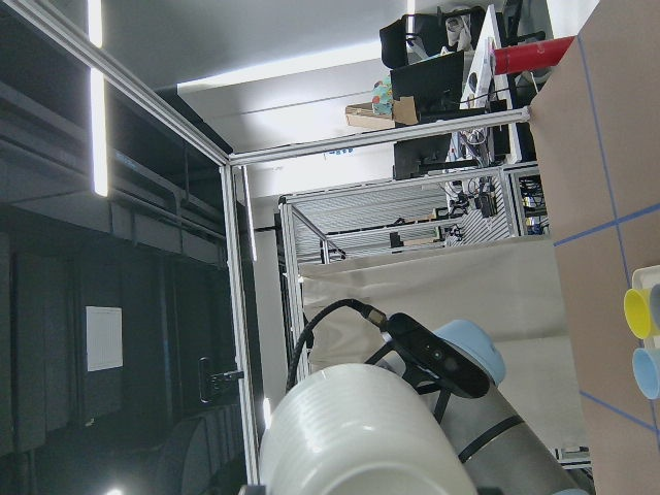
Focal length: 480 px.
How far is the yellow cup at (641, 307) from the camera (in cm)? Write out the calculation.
Real size ≈ 7.6 cm
Opposite edges: (641, 289), (641, 338)
Apparent size = 338 − 289 = 49 px
Distance from the camera = focal length × real size / apparent size = 480 × 7.6 / 49 = 74.4 cm
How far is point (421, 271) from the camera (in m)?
1.928
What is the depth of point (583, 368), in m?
1.220
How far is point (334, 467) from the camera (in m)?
0.131
